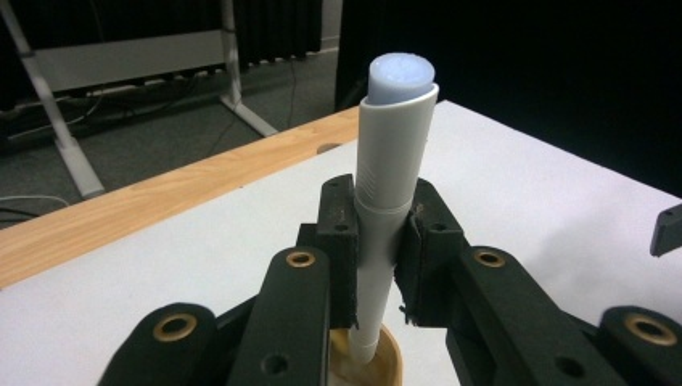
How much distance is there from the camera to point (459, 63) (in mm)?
1213

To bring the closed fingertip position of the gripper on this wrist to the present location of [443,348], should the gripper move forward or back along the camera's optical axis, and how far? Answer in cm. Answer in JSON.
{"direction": "forward", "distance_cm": 13.5}

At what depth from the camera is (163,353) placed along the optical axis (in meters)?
0.05

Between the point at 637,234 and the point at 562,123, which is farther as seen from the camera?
the point at 562,123

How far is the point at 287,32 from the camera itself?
2.33 metres

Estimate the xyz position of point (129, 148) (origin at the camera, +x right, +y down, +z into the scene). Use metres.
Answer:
(-0.898, -0.190, 1.476)

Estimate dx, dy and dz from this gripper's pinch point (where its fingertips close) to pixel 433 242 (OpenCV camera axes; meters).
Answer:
(0.011, 0.003, -0.037)

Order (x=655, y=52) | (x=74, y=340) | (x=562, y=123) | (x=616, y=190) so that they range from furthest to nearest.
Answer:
(x=562, y=123)
(x=655, y=52)
(x=616, y=190)
(x=74, y=340)

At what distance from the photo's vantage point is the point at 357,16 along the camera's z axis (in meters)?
1.37

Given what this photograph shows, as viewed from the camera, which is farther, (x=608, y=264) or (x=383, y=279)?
(x=608, y=264)

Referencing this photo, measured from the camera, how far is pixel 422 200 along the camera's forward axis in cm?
9.2

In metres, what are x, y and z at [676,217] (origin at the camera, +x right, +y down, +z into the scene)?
(0.179, 0.013, 0.185)

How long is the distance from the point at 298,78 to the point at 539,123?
156.2 cm

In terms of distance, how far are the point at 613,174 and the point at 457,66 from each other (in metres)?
0.87

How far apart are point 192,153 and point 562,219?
56.28 inches

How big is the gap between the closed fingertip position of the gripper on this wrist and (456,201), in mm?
294

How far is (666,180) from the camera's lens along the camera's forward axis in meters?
0.89

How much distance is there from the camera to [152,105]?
1.79 meters

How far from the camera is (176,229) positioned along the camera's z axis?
1.025 feet

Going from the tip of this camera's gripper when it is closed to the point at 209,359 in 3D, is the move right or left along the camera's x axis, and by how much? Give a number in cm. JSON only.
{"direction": "left", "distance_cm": 3.0}

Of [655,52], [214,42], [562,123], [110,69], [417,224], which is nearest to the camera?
[417,224]

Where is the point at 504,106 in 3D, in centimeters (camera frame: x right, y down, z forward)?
(53.5, -28.4, 114.0)

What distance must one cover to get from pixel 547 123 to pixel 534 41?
24.4 centimetres

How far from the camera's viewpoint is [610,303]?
0.961ft

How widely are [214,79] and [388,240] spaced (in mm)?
2268

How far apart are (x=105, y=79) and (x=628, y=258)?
1.72 metres

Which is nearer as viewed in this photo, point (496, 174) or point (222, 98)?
point (496, 174)
